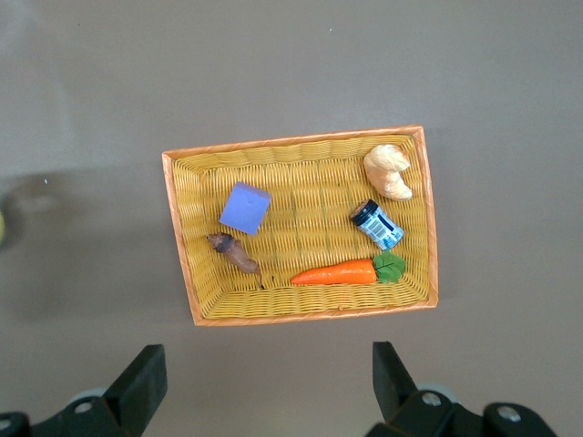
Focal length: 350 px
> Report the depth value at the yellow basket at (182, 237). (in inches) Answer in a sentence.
The distance from the camera to the yellow basket at (182, 237) comes out to 21.3 inches.
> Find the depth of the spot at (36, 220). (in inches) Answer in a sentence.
The z-distance from the camera to the spot at (36, 220) is 24.2 inches.
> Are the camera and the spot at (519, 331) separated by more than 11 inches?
Yes.
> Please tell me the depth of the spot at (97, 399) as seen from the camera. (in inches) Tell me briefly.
The depth at the spot at (97, 399) is 4.3 inches.
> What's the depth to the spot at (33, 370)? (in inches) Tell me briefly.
The spot at (33, 370) is at a depth of 25.8 inches.
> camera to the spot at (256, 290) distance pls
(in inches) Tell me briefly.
The depth at the spot at (256, 290) is 24.0 inches.
